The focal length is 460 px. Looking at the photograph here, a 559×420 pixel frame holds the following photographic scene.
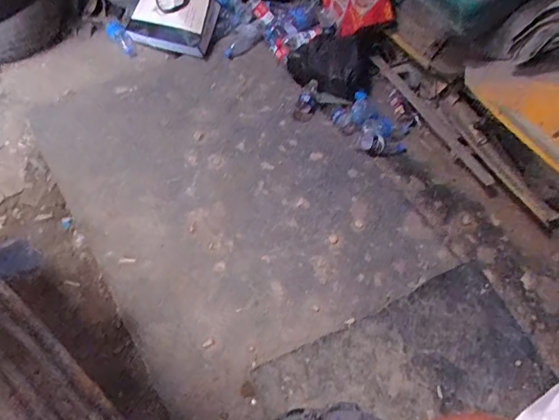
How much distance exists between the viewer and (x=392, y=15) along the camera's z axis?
3.923 ft

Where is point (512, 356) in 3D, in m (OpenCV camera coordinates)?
(0.628, 0.394, 1.231)

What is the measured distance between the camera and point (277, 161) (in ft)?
5.279

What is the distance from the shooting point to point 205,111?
1.580 metres

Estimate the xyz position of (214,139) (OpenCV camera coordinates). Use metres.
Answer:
(-0.223, -0.243, 1.566)

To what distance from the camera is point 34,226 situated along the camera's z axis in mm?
1408

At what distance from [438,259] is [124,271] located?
968 millimetres

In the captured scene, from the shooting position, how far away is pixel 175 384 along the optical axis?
1.269 m

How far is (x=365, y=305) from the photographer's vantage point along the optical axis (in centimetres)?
146.5

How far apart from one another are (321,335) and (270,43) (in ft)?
3.111

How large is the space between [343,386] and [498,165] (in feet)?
2.697

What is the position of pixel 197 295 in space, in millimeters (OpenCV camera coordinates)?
(-252, 262, 1395)

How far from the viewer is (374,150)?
1546mm

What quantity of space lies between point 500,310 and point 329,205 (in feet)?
1.950

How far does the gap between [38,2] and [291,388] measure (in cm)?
133.6

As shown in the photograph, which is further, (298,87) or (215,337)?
(298,87)

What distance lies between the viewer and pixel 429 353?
130.5 centimetres

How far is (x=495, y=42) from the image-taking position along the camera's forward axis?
1.114 metres

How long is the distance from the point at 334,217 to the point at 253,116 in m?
0.447

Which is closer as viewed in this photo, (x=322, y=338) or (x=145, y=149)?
(x=322, y=338)
